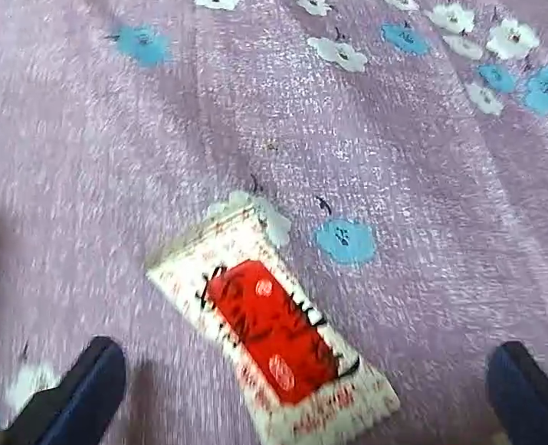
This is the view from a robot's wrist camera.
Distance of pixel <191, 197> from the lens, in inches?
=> ~6.0 inches
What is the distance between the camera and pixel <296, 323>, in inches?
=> ~4.8 inches
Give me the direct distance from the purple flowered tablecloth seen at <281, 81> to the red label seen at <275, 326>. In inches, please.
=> ~4.1 inches
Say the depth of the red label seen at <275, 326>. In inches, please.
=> ~4.8 inches
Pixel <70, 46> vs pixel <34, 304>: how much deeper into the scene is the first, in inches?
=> ~1.9 inches
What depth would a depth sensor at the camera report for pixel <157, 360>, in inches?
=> ~5.1 inches
